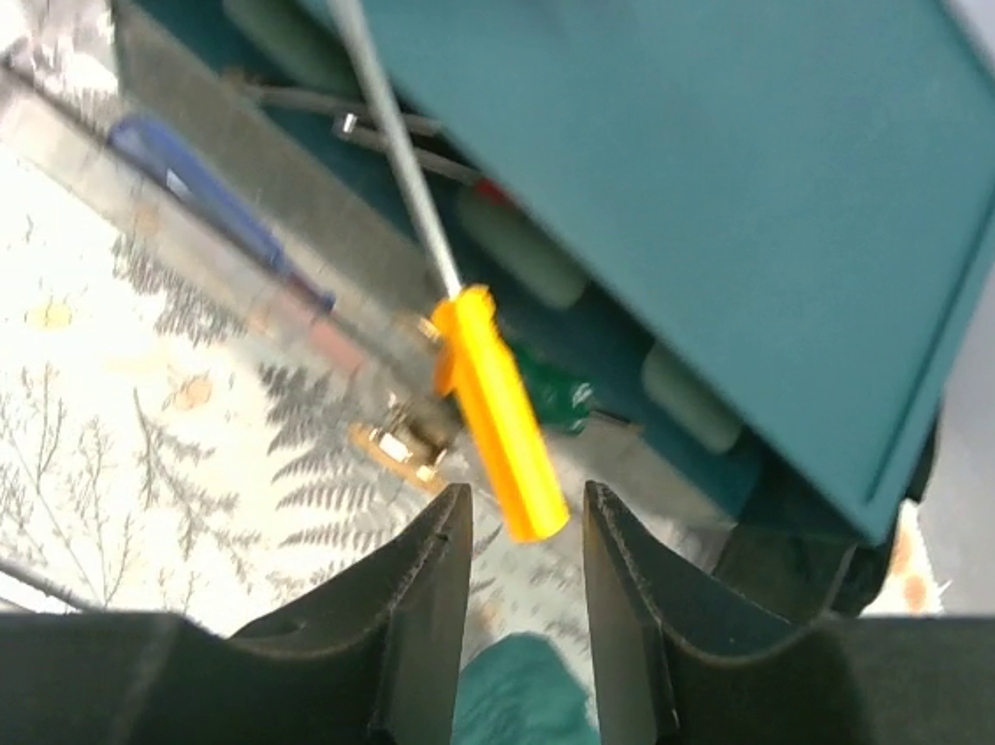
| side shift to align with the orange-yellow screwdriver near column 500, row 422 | 0.3 inches left |
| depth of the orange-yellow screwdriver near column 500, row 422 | 7.0 inches |
